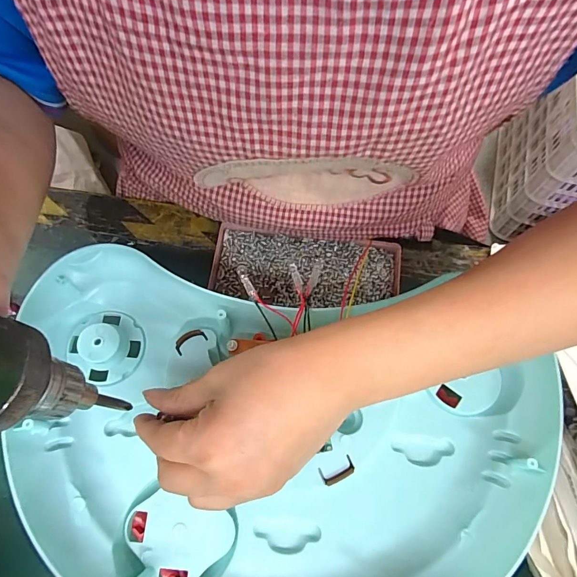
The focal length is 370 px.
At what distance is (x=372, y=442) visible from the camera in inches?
9.33

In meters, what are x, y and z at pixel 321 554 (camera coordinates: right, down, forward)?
(0.019, 0.163, 0.209)

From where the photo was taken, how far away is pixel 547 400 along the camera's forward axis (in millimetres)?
230

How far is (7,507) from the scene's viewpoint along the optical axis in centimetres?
25.2

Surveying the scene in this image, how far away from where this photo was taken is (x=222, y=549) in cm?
20.9

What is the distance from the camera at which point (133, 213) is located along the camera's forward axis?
36.0 cm

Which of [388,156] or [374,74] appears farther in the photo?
[388,156]

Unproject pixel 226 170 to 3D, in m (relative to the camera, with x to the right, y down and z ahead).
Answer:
(-0.034, -0.062, 0.211)

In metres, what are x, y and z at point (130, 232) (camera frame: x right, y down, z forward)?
(-0.148, -0.049, 0.350)

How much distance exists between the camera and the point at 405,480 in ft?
0.762

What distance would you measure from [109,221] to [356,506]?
319mm

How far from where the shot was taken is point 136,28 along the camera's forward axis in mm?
160

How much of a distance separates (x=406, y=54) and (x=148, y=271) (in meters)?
0.194

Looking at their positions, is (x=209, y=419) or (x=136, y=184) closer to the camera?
(x=209, y=419)

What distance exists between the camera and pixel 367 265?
331 millimetres

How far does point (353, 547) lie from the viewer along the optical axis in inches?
8.32

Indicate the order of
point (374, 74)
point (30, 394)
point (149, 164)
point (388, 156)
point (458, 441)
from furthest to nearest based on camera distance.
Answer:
point (149, 164) → point (458, 441) → point (388, 156) → point (374, 74) → point (30, 394)

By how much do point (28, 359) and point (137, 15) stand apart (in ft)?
0.451

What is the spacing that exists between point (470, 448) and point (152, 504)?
8.26 inches

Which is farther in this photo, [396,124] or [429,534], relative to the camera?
[429,534]

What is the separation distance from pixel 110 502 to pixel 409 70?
10.65 inches

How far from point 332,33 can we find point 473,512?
25.7 centimetres

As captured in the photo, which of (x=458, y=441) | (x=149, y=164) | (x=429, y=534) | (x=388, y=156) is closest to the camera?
(x=388, y=156)
